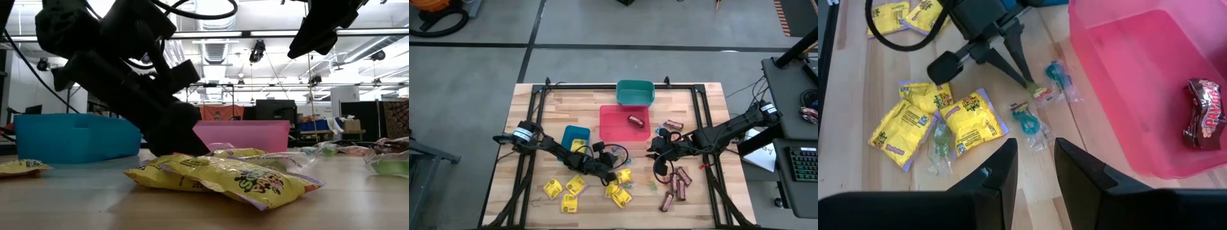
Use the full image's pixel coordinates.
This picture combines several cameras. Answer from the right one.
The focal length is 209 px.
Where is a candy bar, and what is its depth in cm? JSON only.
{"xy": [1200, 114], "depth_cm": 24.2}
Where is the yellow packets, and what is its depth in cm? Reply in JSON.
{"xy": [971, 121], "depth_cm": 27.1}
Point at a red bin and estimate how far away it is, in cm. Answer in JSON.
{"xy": [1118, 70], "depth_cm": 30.1}
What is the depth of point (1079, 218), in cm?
7.8
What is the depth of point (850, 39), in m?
0.374
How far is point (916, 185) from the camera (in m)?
0.262
